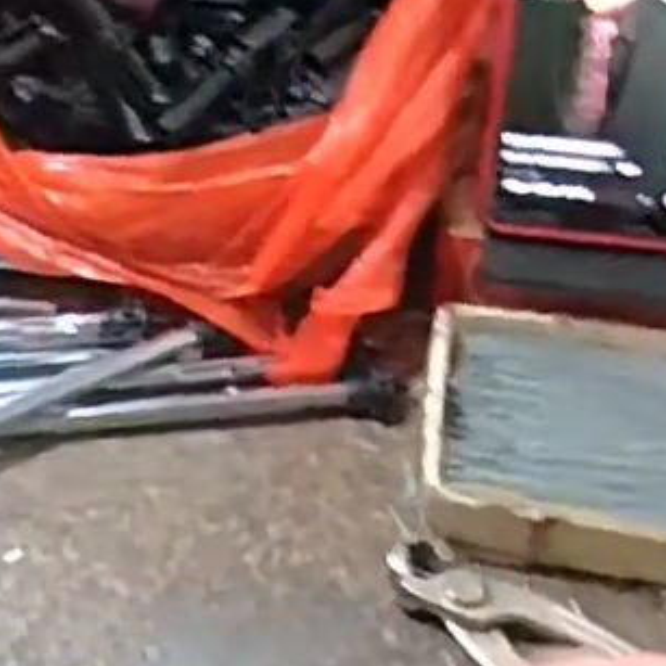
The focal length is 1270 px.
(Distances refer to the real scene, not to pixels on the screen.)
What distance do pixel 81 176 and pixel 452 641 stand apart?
20.6cm

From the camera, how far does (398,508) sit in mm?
466

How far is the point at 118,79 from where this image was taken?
50.1 centimetres

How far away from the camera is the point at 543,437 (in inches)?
18.27

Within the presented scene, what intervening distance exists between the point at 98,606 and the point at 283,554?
0.219 ft

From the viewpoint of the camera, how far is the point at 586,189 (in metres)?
0.46

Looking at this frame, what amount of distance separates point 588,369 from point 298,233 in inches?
4.60

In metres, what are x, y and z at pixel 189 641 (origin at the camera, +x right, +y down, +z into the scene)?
(-0.048, 0.102, 0.425)

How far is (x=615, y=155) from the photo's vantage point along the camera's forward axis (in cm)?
45.6

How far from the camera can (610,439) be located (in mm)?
462

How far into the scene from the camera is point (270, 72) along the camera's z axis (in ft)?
1.61

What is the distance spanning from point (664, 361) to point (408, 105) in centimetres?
13.3

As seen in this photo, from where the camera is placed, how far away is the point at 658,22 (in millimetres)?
441

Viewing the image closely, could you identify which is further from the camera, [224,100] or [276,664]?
[224,100]

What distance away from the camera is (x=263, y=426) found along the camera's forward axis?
48.6 centimetres

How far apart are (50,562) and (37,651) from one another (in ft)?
0.11

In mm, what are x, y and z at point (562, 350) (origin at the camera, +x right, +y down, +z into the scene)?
(83, 6, 473)

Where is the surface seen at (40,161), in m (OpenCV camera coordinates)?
(-0.107, -0.063, 0.457)

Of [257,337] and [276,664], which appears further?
[257,337]

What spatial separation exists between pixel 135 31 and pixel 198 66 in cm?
2.8
